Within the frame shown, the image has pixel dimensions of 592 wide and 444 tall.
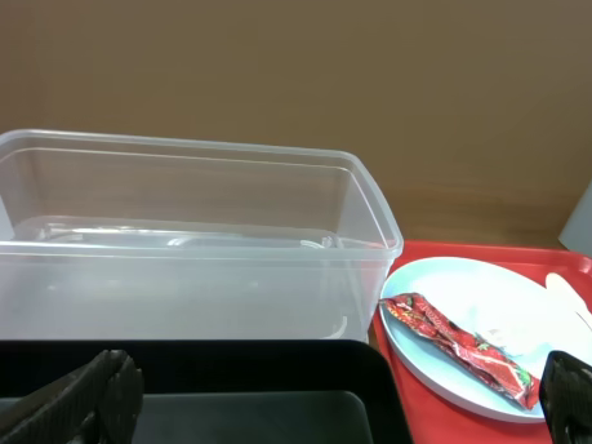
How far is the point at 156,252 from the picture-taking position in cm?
25.2

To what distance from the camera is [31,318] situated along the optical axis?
275 millimetres

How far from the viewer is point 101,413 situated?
8.5 centimetres

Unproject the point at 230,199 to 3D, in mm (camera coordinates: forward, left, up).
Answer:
(432, 65, 23)

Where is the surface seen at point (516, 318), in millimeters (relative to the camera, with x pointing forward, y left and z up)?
(365, -204, -89)

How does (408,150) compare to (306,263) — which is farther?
(408,150)

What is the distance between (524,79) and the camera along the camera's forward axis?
56.9 centimetres

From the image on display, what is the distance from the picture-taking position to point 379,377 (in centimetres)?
27.0

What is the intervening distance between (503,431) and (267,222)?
11.22 inches

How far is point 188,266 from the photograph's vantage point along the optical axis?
10.25 inches

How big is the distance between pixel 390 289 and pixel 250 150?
0.185 metres

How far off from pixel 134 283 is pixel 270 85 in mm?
373

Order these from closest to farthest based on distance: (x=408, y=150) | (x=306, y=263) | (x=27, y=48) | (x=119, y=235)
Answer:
(x=306, y=263)
(x=119, y=235)
(x=27, y=48)
(x=408, y=150)

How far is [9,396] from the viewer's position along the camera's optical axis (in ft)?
0.903

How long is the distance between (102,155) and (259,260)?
226 millimetres

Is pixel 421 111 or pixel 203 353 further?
pixel 421 111

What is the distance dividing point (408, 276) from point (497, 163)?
35.1 cm

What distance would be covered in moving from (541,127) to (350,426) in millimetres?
557

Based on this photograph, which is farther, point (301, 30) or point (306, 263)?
point (301, 30)

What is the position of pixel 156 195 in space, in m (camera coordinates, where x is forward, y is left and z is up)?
(0.426, 0.135, 0.026)

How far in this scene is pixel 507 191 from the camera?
0.654m

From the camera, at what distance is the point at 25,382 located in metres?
0.273

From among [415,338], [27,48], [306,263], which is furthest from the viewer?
[27,48]
